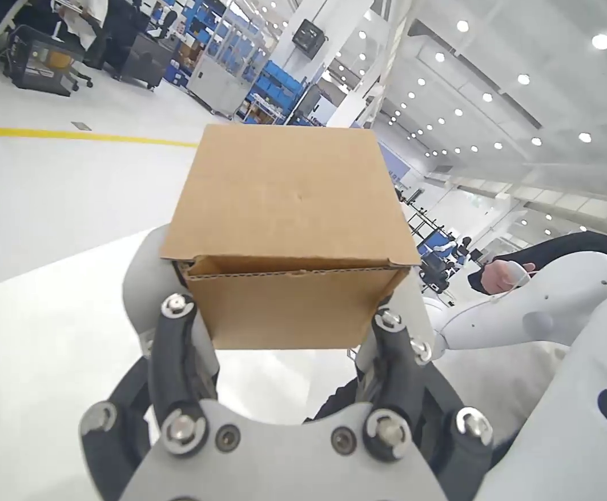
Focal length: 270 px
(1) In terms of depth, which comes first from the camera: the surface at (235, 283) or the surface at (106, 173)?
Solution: It's the surface at (235, 283).
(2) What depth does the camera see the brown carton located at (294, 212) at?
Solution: Depth: 10 cm.
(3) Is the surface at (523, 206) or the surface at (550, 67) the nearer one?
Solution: Should be the surface at (550, 67).
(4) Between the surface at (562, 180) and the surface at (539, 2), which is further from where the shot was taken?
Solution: I think the surface at (562, 180).
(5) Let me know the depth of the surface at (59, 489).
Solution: 28 cm from the camera.
